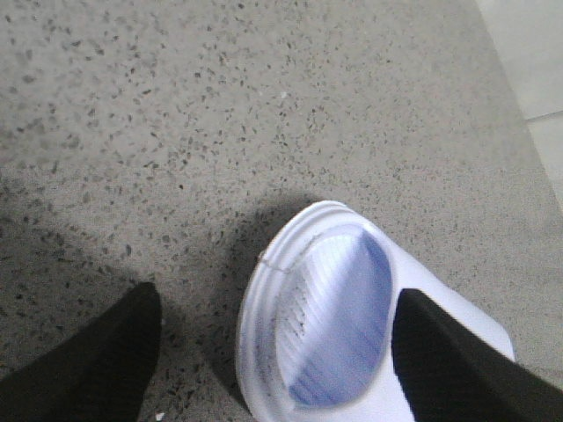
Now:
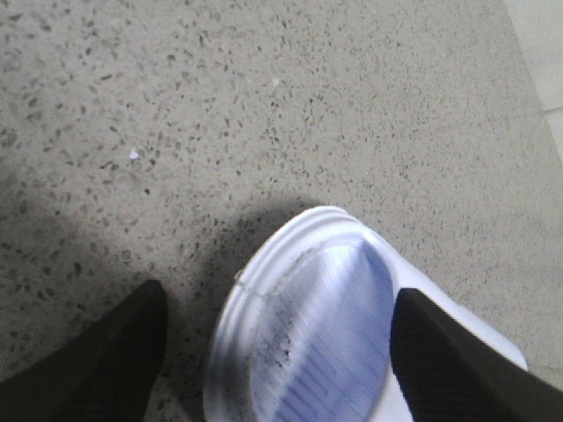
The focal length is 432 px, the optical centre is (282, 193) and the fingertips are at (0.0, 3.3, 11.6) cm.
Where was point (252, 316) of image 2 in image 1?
[276, 287]
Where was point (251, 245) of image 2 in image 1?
[266, 235]
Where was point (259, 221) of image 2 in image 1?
[272, 214]
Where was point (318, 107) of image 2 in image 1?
[319, 116]
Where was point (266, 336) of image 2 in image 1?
[286, 306]
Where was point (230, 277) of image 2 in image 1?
[251, 260]
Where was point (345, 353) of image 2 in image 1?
[349, 329]
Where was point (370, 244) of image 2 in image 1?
[370, 234]
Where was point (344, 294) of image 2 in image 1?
[347, 278]
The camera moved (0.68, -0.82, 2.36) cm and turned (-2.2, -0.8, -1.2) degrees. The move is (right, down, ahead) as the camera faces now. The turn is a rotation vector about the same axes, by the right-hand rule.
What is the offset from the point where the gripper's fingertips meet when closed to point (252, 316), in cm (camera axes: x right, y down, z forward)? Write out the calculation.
In image 1: (276, 287)
Lens distortion: small
Without the rotation = (276, 287) rotated by (2.2, 0.8, 1.2) degrees = (280, 270)
Shift in y = 270 − 316 = -46 px
Pixels from centre = 270 − 193 = 77 px
Depth = (focal length × move down − pixels from centre × move ahead) ÷ shift = (432 × (-0.82) − 77 × 2.36) ÷ (-46) = (-354.24 − 181.72) ÷ (-46) = -535.96 ÷ (-46) = 11.7 cm
Right of the camera = (x − centre x) × depth ÷ focal length = (252 − 282) × 11.7 ÷ 432 = -0.8 cm
Down from the camera = (y − centre y) × depth ÷ focal length = (316 − 193) × 11.7 ÷ 432 = 3.3 cm
From the fingertips = (right, down, depth) − fingertips = (-0.8, 3.3, 11.7) − (0.0, 3.3, 11.6) = (-0.8, 0.0, 0.1) cm
Between the fingers? yes
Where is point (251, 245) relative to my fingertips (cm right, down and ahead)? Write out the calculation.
In image 1: (266, 235)
Lens distortion: small
Without the rotation = (266, 235) rotated by (2.2, 0.8, 1.2) degrees = (271, 218)
Shift in y = 218 − 245 = -27 px
Pixels from centre = 218 − 193 = 25 px
Depth = (focal length × move down − pixels from centre × move ahead) ÷ shift = (432 × (-0.82) − 25 × 2.36) ÷ (-27) = (-354.24 − 59) ÷ (-27) = -413.24 ÷ (-27) = 15.3 cm
Right of the camera = (x − centre x) × depth ÷ focal length = (251 − 282) × 15.3 ÷ 432 = -1.1 cm
Down from the camera = (y − centre y) × depth ÷ focal length = (245 − 193) × 15.3 ÷ 432 = 1.8 cm
From the fingertips = (right, down, depth) − fingertips = (-1.1, 1.8, 15.3) − (0.0, 3.3, 11.6) = (-1.1, -1.5, 3.7) cm
Between the fingers? no
